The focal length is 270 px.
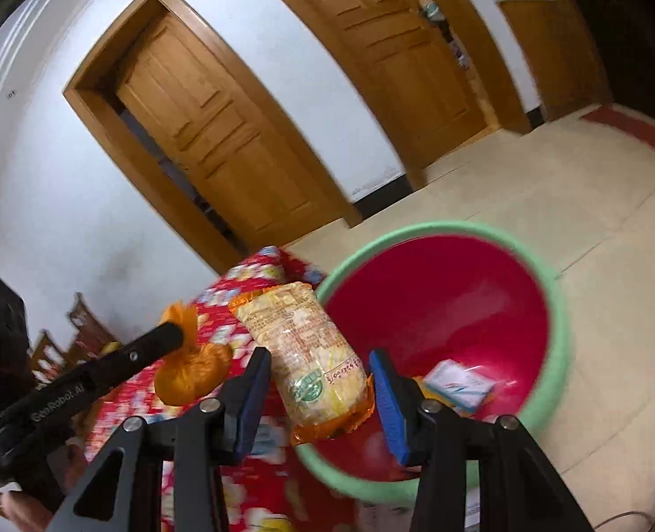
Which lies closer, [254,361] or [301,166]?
[254,361]

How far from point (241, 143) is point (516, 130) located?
5.927 feet

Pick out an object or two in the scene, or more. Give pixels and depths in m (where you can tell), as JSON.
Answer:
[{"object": "small white-and-blue packet", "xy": [458, 383], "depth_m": 0.319}, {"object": "orange plastic bag", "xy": [192, 368]}, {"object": "red basin", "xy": [443, 306], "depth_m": 0.309}]

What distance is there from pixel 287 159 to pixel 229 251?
761 mm

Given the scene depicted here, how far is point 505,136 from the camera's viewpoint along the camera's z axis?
137.6cm

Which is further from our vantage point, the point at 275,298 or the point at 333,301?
the point at 333,301

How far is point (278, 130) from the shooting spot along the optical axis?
1.28m

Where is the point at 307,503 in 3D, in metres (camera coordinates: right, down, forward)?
(-0.013, 0.171, 0.141)

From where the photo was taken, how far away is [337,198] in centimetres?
151.7

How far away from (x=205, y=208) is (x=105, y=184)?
80.9cm

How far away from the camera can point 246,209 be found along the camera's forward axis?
1.85m

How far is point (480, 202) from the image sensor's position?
1.10 metres

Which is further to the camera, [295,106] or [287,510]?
[295,106]

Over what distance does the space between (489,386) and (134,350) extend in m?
0.38

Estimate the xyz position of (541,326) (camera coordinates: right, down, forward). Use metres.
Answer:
(0.163, 0.042, 0.155)

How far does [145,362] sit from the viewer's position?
4.36 inches

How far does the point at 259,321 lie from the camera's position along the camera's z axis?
131mm

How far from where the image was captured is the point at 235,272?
1.494ft
